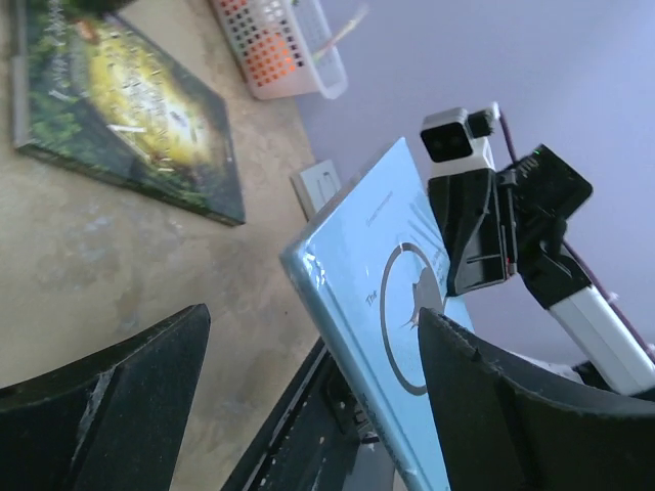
### Of the two, the spot at 575,405 and the spot at 42,51, which one is farther back?
The spot at 42,51

### The spot at 385,86 is less than 100 centimeters from camera, true? Yes or no?
Yes

### Depth order question: does the spot at 556,300 come after the spot at 258,75 going away from the camera? Yes or no?
No

### Please tell me the depth of the spot at 571,50 as seen from the camera.
67.6 centimeters

### Does the gap between the lens and the spot at 259,171 exceed 40 centimeters? Yes or no?
Yes

### Quick check: how far is the spot at 556,300 from the spot at 571,50?
49.0 centimeters

